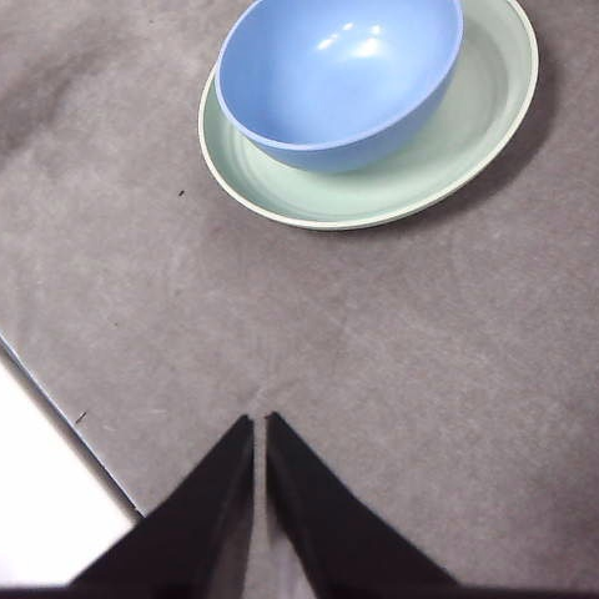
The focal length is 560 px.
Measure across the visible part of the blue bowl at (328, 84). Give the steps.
Real size ~ 12.9 cm
Edges: (216, 86), (446, 86)
Size in pixels = 446 - 216 = 230 px
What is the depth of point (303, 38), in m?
0.37
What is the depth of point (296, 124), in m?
0.36
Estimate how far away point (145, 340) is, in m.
0.34
